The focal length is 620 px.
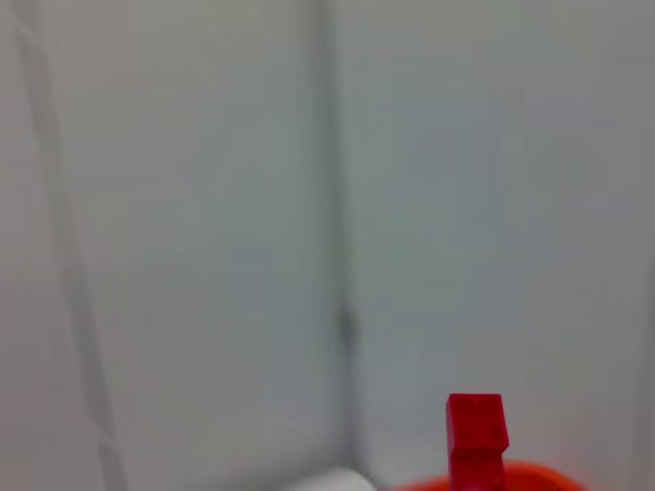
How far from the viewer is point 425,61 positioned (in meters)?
0.543

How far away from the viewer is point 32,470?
0.673 meters

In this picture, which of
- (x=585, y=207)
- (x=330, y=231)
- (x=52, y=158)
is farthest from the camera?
(x=330, y=231)

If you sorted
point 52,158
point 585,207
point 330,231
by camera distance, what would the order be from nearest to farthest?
1. point 585,207
2. point 52,158
3. point 330,231

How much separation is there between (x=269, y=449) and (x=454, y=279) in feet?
1.190

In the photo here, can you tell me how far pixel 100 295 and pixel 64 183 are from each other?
0.397 feet

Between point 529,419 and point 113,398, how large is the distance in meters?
0.441

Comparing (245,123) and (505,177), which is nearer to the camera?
(505,177)

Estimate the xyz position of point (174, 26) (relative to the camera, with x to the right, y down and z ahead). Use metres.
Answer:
(-0.156, -0.217, 0.610)

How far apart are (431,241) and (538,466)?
0.712 ft

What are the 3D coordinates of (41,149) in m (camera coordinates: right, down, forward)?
(-0.279, -0.094, 0.597)

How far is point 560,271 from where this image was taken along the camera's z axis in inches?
17.57

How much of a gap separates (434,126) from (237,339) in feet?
1.118

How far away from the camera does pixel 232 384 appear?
738 mm

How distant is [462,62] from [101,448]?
0.556 meters

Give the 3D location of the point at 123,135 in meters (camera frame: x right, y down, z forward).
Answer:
(-0.209, -0.112, 0.619)

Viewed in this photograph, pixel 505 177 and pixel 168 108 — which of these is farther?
pixel 168 108

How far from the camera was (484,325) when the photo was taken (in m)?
0.543

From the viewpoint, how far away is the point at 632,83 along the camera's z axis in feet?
1.195

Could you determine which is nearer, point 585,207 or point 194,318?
point 585,207

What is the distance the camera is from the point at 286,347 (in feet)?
2.460

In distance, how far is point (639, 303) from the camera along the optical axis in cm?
39.0

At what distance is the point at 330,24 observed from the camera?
64.6 centimetres
